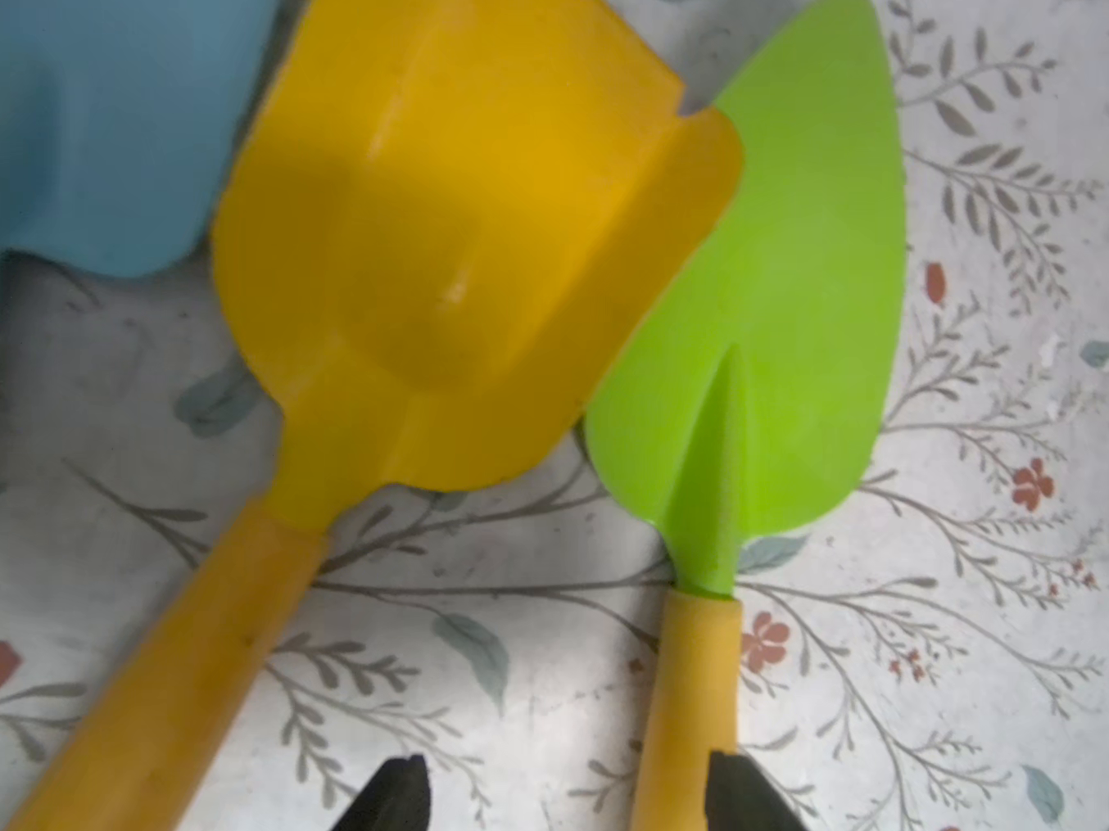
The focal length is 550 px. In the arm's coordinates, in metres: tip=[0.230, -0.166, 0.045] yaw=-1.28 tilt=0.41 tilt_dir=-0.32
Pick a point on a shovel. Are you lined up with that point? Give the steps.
Shovel: at (737, 406)
Where the gripper would land: (525, 690)
Gap right in the picture ≈ 0.047 m
Gap up in the picture ≈ 0.060 m
Picture right, in the arm's axes = (cos(yaw), sin(yaw)) = (cos(-1.28), sin(-1.28)) = (0.287, -0.958)
Picture up, in the arm's axes = (-sin(yaw), cos(yaw)) = (0.958, 0.287)
Move = gap right × picture right + gap up × picture up = 0.047 × (0.287, -0.958) + 0.060 × (0.958, 0.287) = (0.071, -0.028) m
New position = tip + move = (0.230, -0.166) + (0.071, -0.028) = (0.301, -0.194) m
Length of the move = √(0.071² + (-0.028)²) = 0.076 m
Lined up (within 0.02 m)? 0.076 ≥ 0.02, so no
